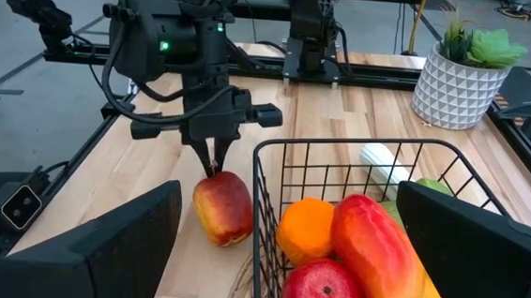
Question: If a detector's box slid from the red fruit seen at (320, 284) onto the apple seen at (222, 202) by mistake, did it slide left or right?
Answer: left

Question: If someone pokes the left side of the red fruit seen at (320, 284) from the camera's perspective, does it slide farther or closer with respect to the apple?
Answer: farther

